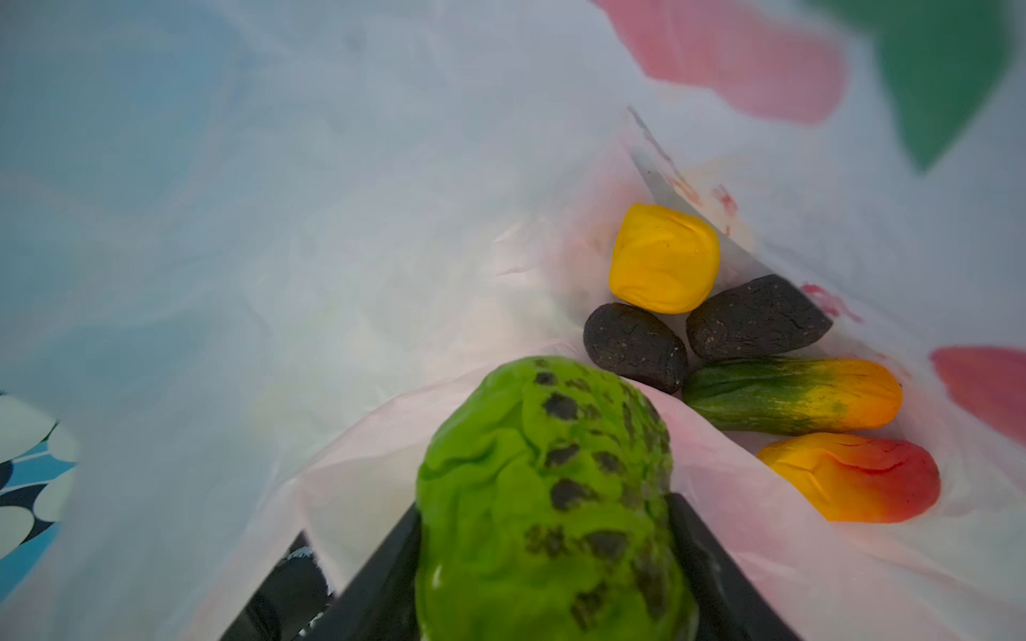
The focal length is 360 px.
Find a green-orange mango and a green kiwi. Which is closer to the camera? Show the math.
Green-orange mango: at (794, 394), depth ≈ 22.0 cm
Green kiwi: at (544, 487), depth ≈ 7.1 cm
Compare the depths: 7.1 < 22.0
Closer to the camera: green kiwi
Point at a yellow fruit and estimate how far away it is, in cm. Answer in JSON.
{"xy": [663, 258], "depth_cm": 22.9}
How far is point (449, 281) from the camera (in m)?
0.339
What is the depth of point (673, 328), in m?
0.262
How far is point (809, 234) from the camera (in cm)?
25.9
